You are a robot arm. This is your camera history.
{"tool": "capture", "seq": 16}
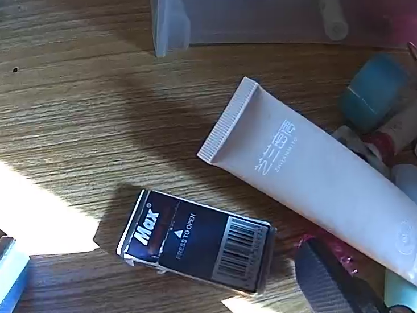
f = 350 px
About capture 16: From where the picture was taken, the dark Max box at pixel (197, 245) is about 0.115 m away.
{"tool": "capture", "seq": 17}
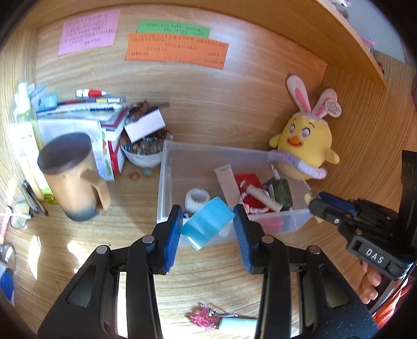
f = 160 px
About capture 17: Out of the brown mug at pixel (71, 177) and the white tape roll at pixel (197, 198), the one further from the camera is the white tape roll.
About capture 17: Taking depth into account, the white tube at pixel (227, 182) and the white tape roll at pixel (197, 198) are 0.066 m apart.
